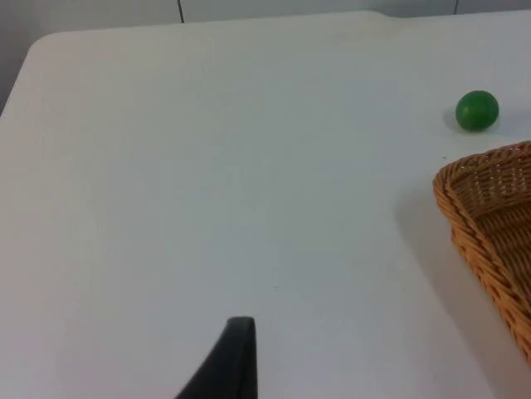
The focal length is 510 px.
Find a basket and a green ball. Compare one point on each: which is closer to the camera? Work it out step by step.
Basket: pixel (484, 189), depth ≈ 48.1 cm
Green ball: pixel (478, 108), depth ≈ 55.9 cm
Depths: 48.1 < 55.9
Answer: basket
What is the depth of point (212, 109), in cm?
63.7
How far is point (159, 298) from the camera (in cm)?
46.0
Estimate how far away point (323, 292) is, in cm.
45.7
